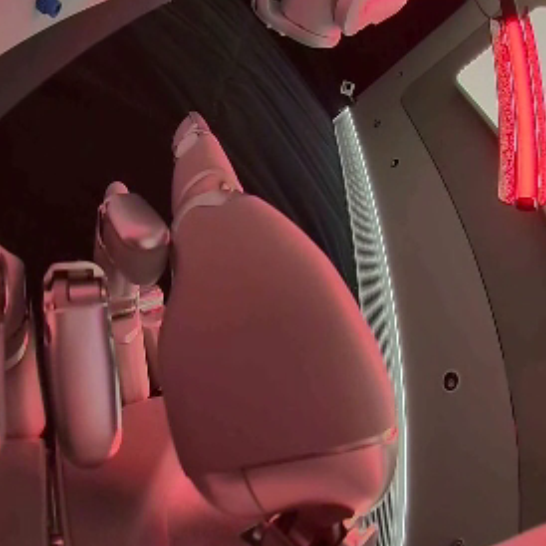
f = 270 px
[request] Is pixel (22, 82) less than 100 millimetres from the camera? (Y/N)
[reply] N
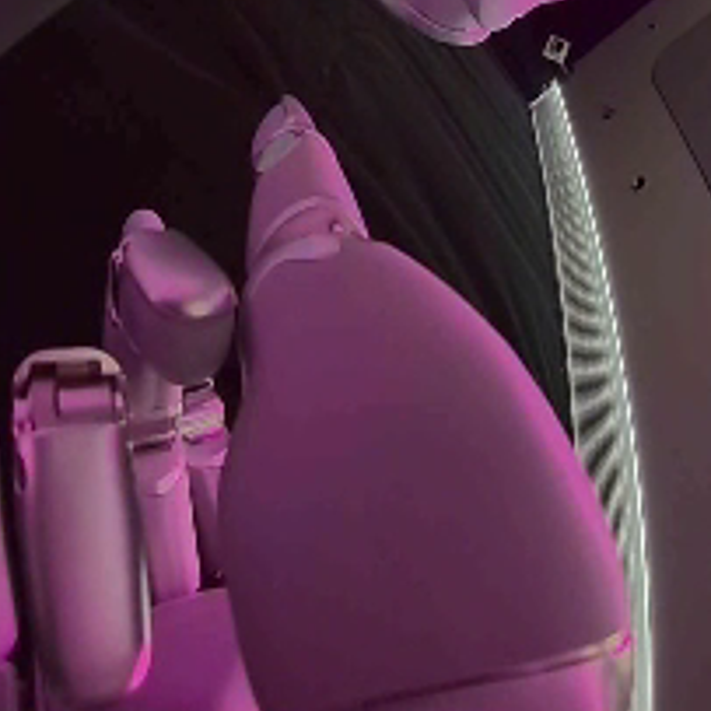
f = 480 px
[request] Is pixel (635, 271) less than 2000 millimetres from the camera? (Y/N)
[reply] Y
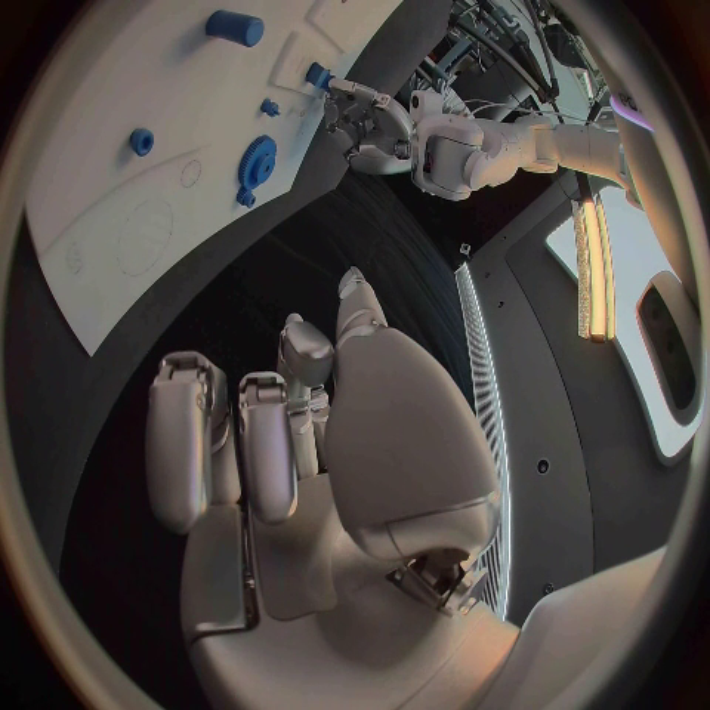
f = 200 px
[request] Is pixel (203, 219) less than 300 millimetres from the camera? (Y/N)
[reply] Y
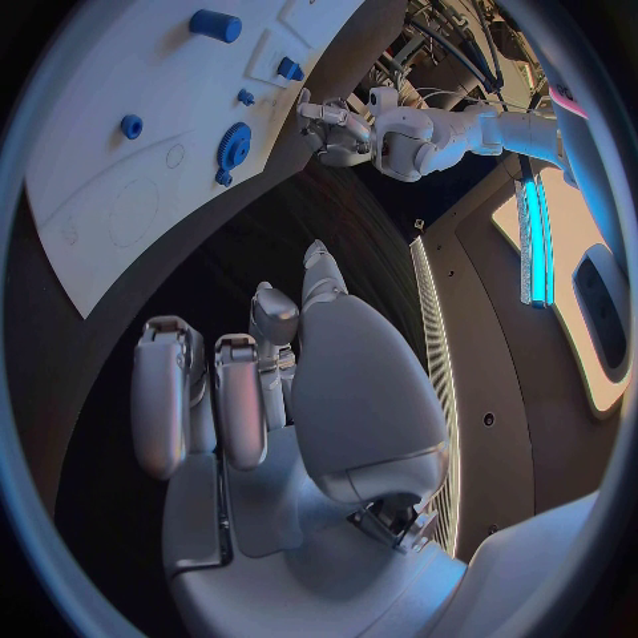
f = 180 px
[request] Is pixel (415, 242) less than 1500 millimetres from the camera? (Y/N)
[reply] N
